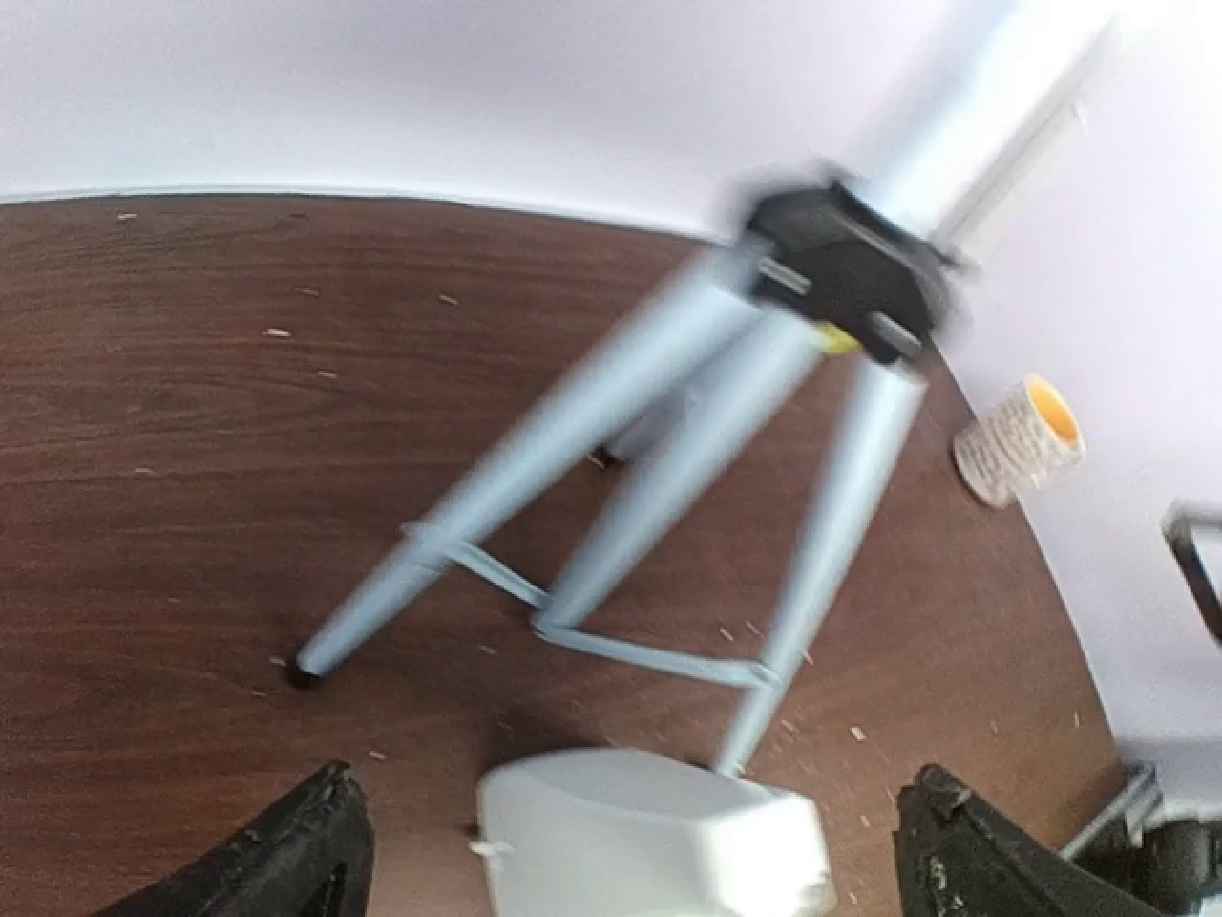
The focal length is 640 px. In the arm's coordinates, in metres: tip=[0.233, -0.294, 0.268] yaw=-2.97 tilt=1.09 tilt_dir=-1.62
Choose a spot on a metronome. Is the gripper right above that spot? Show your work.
Metronome: at (650, 837)
Spot straight below the gripper: (443, 848)
Error right in the image ≈ 0.040 m
Error up in the image ≈ 0.002 m
Image right, in the arm's axes = (cos(yaw), sin(yaw)) = (cos(-2.97), sin(-2.97)) = (-0.985, -0.171)
Image up, in the arm's axes = (-sin(yaw), cos(yaw)) = (0.171, -0.985)
Move = error right × image right + error up × image up = 0.040 × (-0.985, -0.171) + 0.002 × (0.171, -0.985) = (-0.039, -0.009) m
Target = tip + move = (0.233, -0.294) + (-0.039, -0.009) = (0.194, -0.303) m
Distance to move = √((-0.039)² + (-0.009)²) = 0.040 m
Lined up (within 0.02 m)? 0.040 ≥ 0.02, so no
